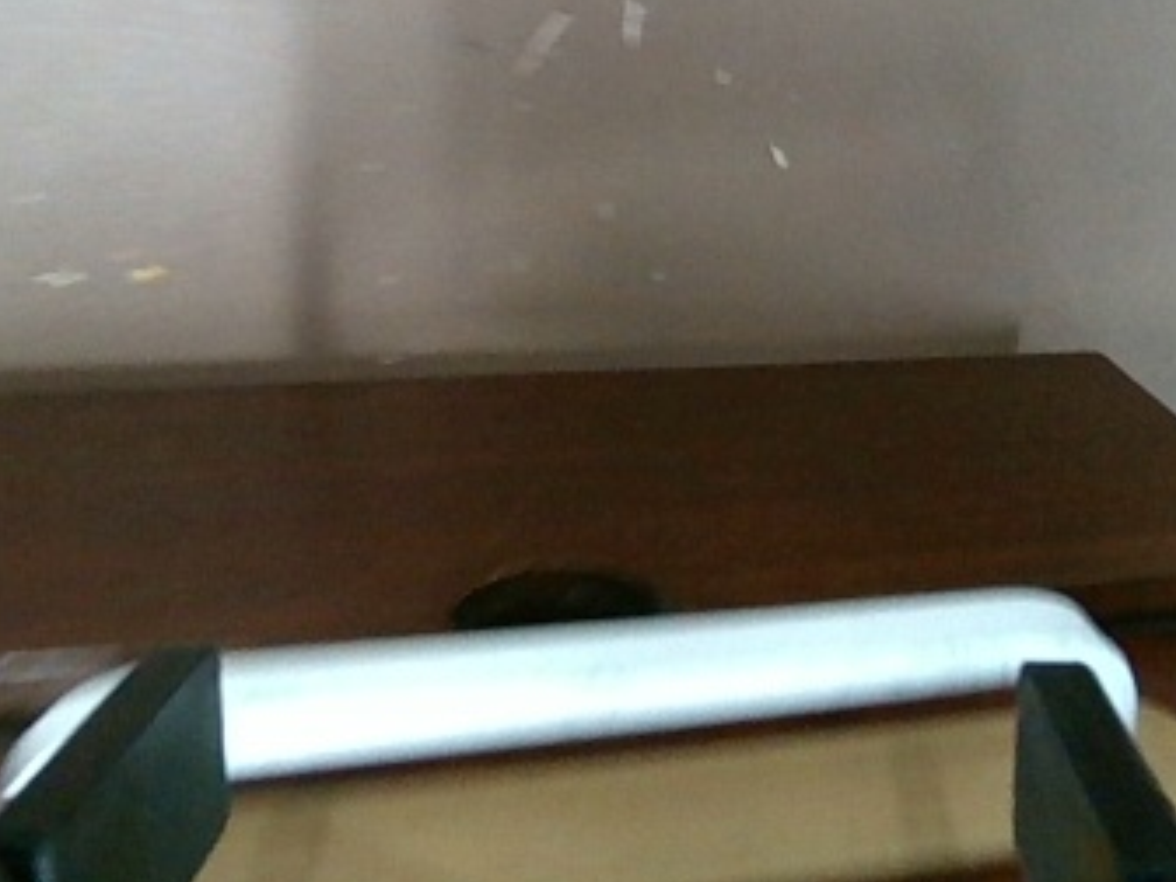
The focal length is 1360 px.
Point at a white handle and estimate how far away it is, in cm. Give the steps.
Location: (463, 694)
Opposite edges: (673, 618), (681, 729)
Size in pixels = √((681 - 673)² + (729 - 618)²) = 111 px
Physical size ≈ 1.5 cm
Distance = focal length · physical size / size in pixels = 1360 · 1.5 / 111 = 18.4 cm
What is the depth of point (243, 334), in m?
0.313
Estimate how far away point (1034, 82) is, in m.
0.334
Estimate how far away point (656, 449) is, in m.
0.289
